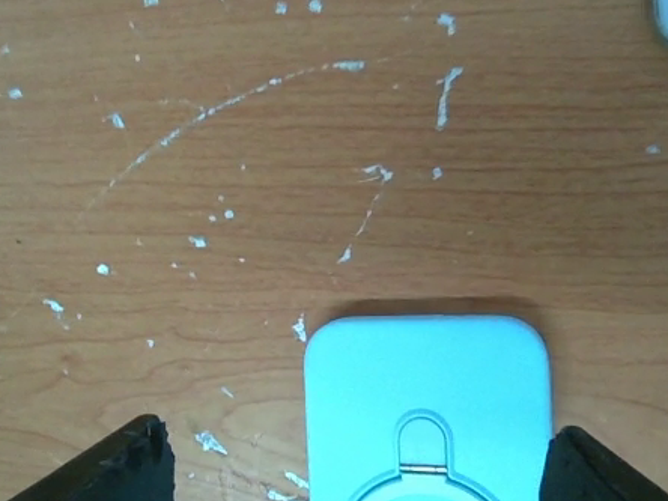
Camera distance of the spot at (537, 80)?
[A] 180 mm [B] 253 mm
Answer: A
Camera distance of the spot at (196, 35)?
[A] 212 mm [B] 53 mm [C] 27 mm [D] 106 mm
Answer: A
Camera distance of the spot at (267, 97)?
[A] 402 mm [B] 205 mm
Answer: B
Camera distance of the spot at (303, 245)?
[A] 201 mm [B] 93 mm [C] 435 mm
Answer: A
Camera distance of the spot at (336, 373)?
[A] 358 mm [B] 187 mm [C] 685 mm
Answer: B
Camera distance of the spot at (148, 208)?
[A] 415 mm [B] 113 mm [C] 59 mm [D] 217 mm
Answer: D
